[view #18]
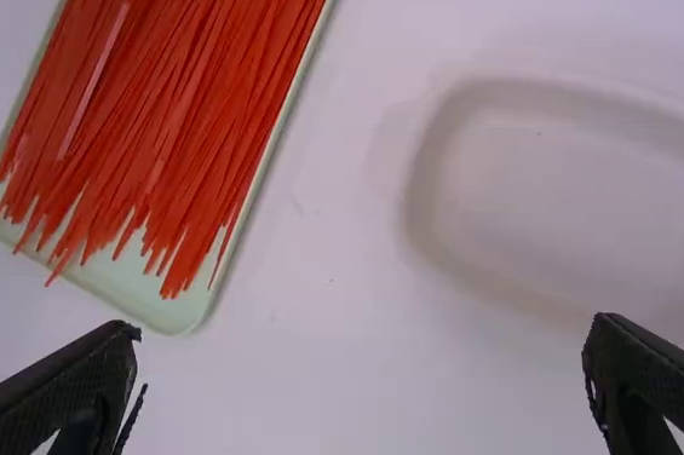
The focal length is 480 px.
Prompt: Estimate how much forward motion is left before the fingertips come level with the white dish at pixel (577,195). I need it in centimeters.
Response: 19.2 centimeters.

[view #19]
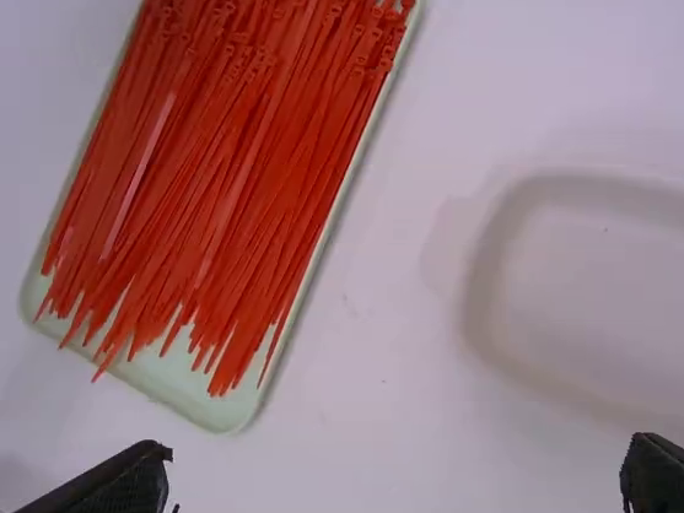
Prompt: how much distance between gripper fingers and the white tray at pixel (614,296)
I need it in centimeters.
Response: 24.1 centimeters.

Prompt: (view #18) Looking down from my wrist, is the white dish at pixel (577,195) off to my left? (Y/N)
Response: N.

